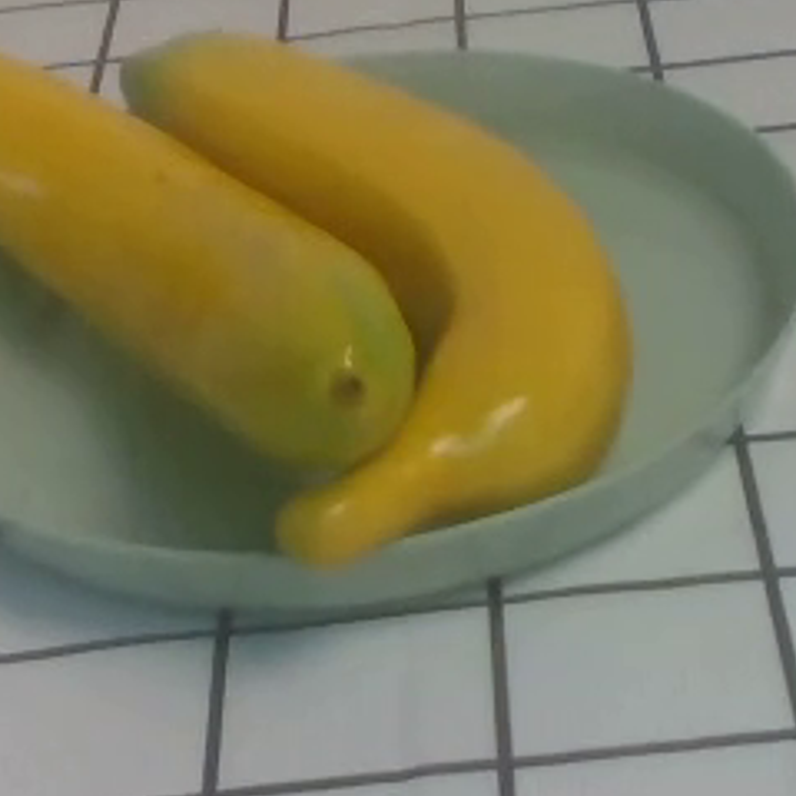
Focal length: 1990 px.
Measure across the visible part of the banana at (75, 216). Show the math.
True size ~ 3.5 cm
Opposite edges: (32, 273), (144, 125)
Size in the image = sqrt((144 - 32)**2 + (273 - 125)**2) = 186 px
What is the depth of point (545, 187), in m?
0.367
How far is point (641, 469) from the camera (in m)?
0.331
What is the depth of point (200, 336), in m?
0.332
